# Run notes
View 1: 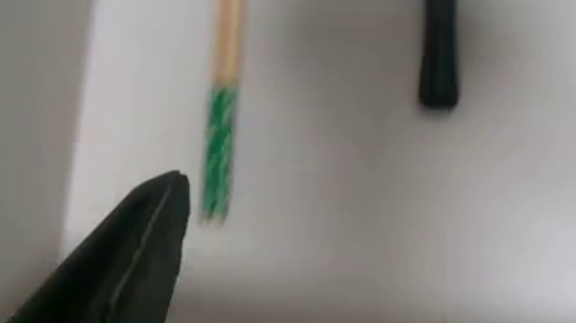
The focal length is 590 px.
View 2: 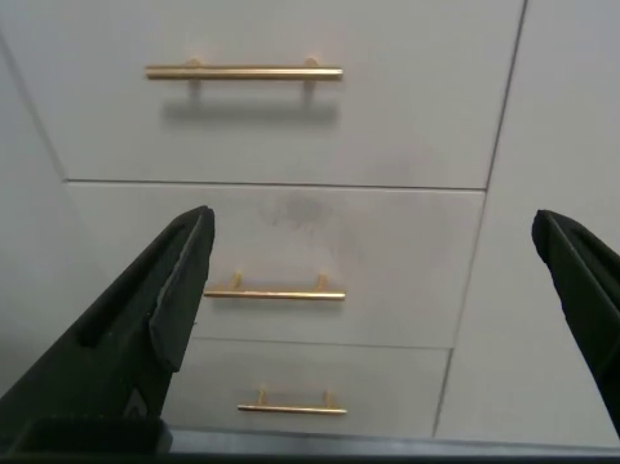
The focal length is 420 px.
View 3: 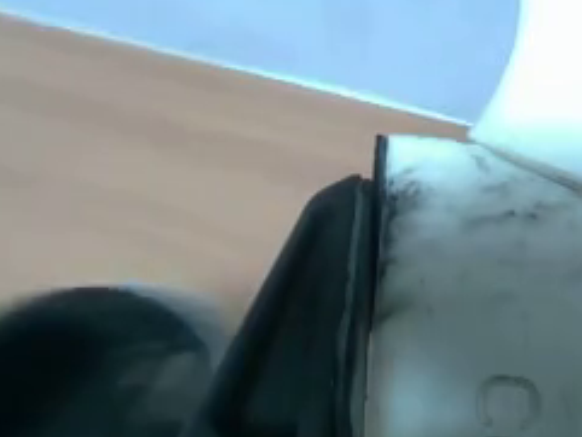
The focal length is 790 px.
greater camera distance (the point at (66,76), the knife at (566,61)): point at (66,76)
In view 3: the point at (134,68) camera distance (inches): 36
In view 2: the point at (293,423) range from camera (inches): 28
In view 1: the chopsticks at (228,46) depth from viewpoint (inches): 13
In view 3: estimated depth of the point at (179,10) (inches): 33
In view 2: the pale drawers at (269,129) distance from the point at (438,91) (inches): 6
